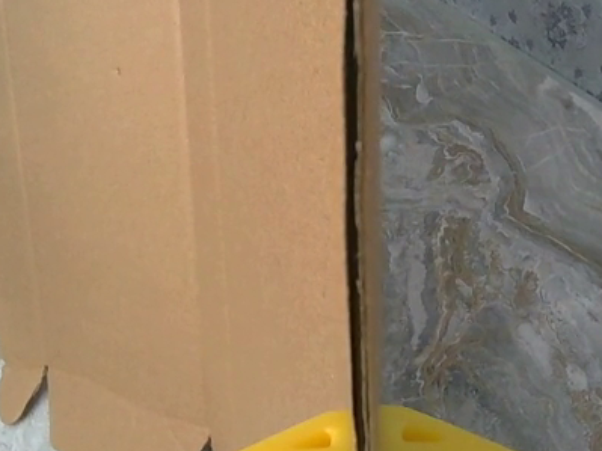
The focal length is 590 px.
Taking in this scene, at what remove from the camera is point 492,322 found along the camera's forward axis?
0.39 m

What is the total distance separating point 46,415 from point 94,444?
0.188 feet

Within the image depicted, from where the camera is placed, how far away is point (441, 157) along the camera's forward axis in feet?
1.59

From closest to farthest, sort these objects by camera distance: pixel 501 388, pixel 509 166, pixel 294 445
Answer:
pixel 294 445, pixel 501 388, pixel 509 166

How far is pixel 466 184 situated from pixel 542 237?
75 mm

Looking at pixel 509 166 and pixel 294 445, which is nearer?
pixel 294 445

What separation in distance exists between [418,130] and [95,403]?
0.33m

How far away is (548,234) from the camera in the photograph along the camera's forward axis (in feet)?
1.37

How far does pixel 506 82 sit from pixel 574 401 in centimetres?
30.2

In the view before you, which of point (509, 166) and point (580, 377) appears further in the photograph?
point (509, 166)

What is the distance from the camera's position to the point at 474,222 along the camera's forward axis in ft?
1.44

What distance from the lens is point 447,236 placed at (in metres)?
0.44

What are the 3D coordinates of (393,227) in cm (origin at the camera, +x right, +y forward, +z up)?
(7.2, 45.3, -0.1)

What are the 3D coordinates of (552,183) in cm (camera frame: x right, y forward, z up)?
(19.8, 44.6, 3.3)

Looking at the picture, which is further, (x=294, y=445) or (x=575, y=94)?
(x=575, y=94)

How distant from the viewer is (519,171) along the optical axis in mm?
460

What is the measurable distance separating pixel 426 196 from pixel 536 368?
0.16 meters

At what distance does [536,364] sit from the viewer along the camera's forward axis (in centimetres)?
36.3

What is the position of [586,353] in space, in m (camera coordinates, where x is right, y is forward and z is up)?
(0.181, 0.359, -0.082)

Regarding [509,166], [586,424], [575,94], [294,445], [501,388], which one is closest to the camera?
[294,445]

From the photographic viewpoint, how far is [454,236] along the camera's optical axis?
43.4cm

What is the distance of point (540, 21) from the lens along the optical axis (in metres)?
0.53

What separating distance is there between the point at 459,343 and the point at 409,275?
2.50 inches
